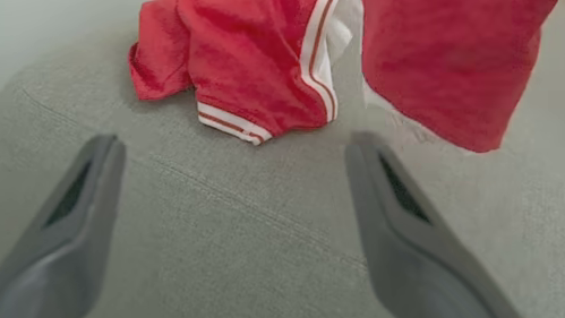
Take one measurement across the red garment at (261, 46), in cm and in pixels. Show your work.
Real span ≈ 16.9 cm
Opposite edges: (140, 16), (330, 64)
Apparent span = √((330 − 140)² + (64 − 16)²) = 196 px
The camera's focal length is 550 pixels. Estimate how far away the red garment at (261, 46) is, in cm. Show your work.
Distance = focal length × real span / apparent span = 550 × 16.9 / 196 = 47.4 cm
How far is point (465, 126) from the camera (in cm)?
33.7
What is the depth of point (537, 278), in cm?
37.1
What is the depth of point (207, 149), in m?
0.428
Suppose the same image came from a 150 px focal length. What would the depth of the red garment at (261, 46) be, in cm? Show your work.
Distance = focal length × real span / apparent span = 150 × 16.9 / 196 = 12.9 cm
